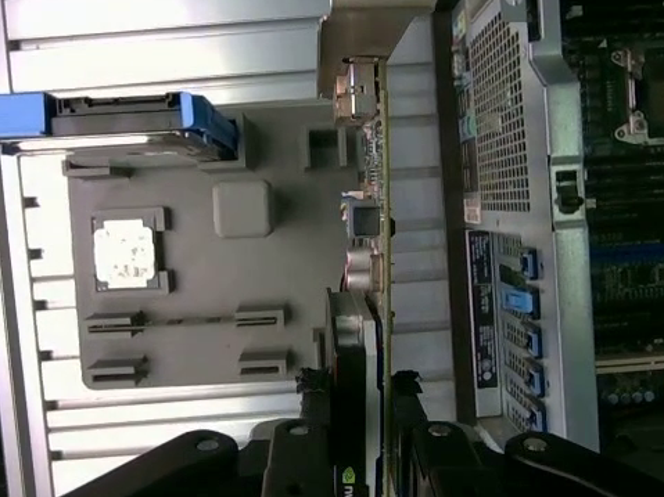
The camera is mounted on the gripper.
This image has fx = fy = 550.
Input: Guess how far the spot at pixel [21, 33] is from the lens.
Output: 407mm
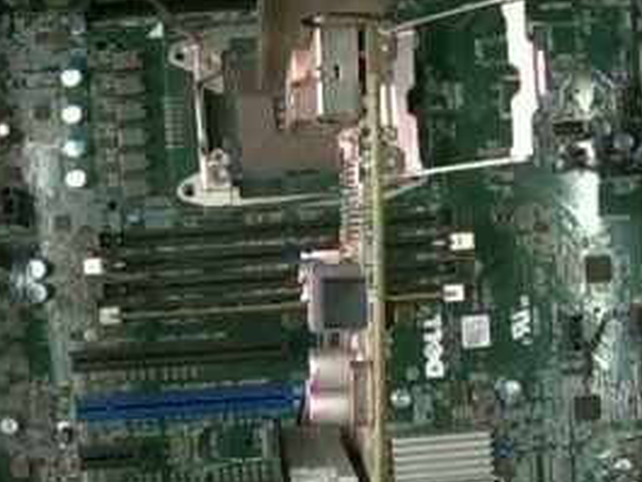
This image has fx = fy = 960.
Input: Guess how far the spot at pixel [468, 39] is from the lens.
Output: 405mm
